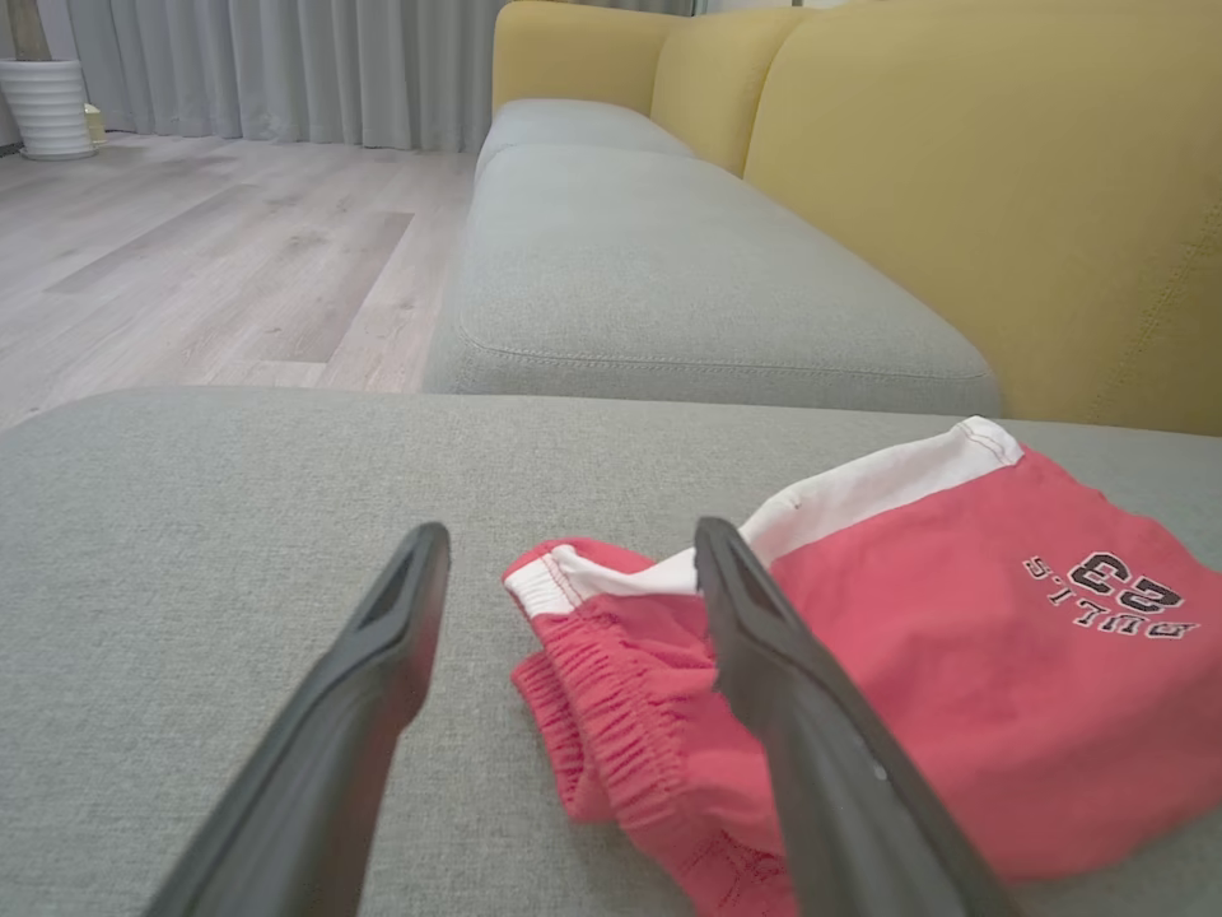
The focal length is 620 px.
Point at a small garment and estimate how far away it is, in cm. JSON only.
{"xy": [1045, 645], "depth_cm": 20.0}
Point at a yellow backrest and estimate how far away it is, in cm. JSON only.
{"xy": [1091, 163], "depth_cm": 55.2}
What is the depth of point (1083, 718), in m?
0.165
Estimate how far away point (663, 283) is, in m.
0.620
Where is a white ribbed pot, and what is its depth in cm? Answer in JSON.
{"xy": [43, 93], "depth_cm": 241.3}
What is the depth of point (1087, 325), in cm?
55.7
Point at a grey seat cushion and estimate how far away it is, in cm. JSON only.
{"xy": [33, 657], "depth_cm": 20.6}
